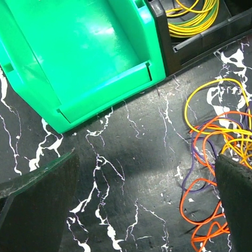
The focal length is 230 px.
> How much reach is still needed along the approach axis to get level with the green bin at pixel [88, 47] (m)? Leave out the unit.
0.147
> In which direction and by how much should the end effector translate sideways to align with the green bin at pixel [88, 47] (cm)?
left 6.4
